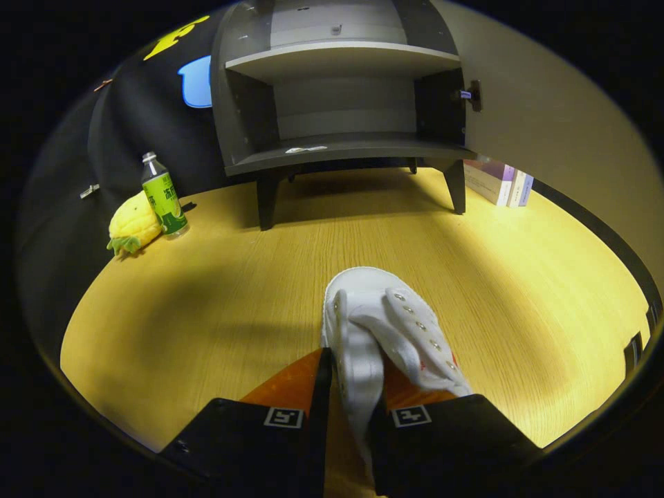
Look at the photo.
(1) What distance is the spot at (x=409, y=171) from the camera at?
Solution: 51.9 cm.
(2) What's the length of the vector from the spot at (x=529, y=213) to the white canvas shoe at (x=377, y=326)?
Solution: 43.9 cm.
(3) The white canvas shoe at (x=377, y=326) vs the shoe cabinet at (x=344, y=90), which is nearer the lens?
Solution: The white canvas shoe.
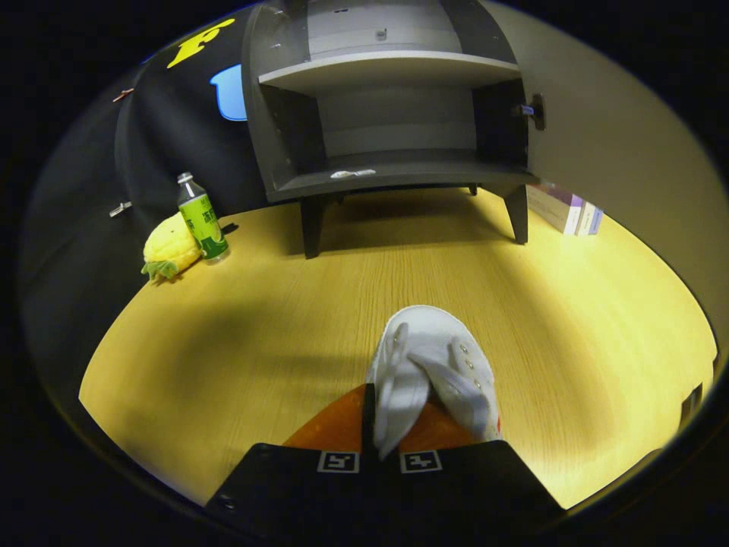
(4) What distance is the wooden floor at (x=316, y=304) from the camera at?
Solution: 28.8 cm.
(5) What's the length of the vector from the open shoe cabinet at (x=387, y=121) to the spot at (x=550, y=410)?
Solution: 59.9 cm.
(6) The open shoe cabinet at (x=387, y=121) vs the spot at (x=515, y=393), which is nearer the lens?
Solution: The spot at (x=515, y=393).
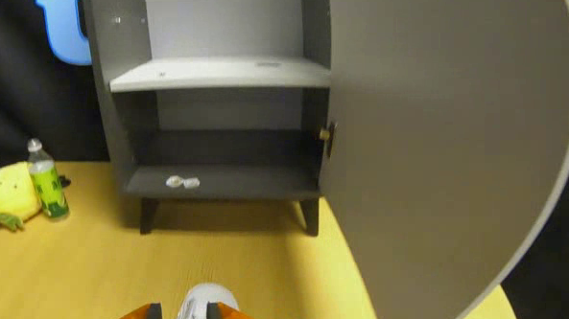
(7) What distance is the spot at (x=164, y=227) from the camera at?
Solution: 56.4 cm.
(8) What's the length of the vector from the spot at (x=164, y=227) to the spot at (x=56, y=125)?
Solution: 52.0 cm.
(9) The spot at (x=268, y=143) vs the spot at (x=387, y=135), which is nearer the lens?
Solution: The spot at (x=387, y=135).
